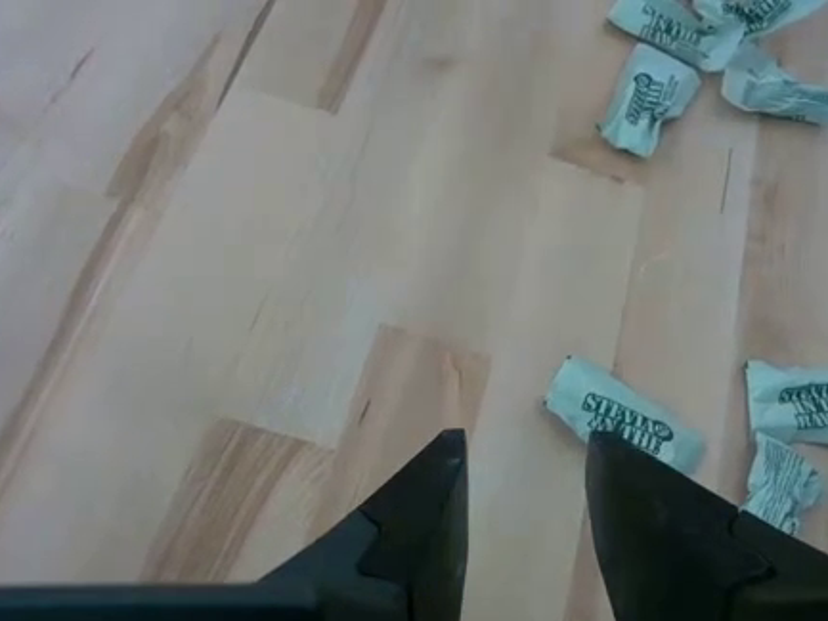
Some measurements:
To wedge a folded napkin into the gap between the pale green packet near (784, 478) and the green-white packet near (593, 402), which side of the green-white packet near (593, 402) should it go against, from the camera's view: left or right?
right
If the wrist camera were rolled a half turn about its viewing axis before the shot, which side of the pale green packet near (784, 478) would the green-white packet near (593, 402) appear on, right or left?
right
